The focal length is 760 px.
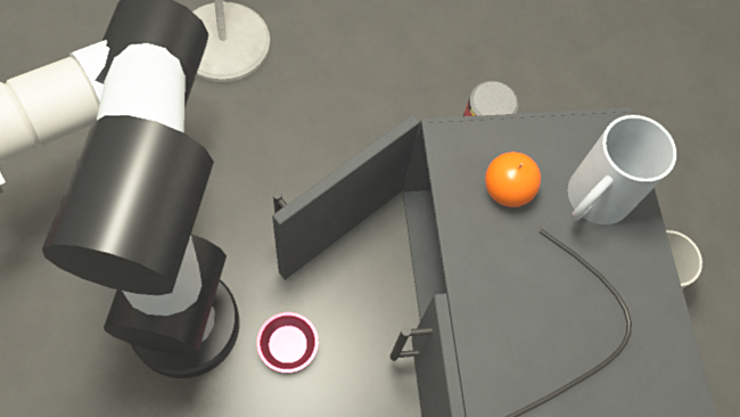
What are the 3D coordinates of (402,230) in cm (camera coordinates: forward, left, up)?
(106.0, -4.5, -3.1)

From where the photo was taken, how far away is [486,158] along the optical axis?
0.89 meters

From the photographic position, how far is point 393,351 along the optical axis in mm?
915

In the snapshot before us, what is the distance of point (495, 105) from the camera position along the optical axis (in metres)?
1.01

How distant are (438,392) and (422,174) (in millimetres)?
321

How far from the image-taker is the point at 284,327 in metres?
0.99

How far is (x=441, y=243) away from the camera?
33.06 inches

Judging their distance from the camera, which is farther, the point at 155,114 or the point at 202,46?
the point at 202,46

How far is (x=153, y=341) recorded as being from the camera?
82.4 centimetres

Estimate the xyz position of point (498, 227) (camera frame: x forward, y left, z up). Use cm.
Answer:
(85.3, -14.4, -2.1)

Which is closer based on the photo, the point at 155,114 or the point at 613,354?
the point at 155,114

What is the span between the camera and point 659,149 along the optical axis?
2.635ft

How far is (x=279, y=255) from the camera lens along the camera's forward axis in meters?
0.94

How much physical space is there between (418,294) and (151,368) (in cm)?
35.6

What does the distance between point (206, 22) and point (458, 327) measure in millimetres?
639

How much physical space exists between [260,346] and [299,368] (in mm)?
58
